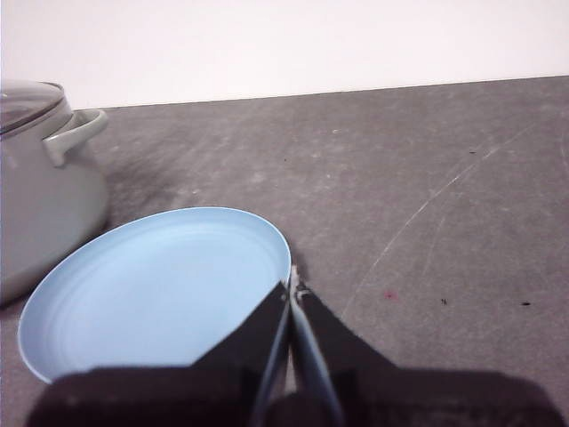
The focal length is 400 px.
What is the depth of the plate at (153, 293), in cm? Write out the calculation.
Real size ≈ 19.4 cm
Opposite edges: (25, 306), (289, 274)
Size in pixels = √((289 − 25)² + (306 − 274)²) = 266 px
Depth = focal length × real size ÷ size in pixels = 400 × 19.4 ÷ 266 = 29.2 cm
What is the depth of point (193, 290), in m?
0.32
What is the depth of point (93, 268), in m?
0.34
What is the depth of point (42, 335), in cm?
28.1
